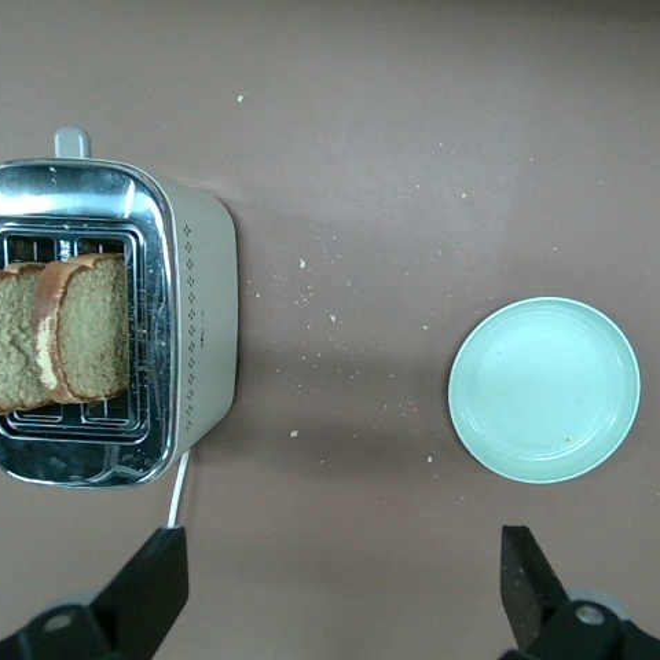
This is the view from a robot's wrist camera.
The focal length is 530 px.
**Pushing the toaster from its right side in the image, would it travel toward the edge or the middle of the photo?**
The edge

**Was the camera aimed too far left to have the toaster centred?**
No

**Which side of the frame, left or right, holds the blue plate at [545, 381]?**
Right

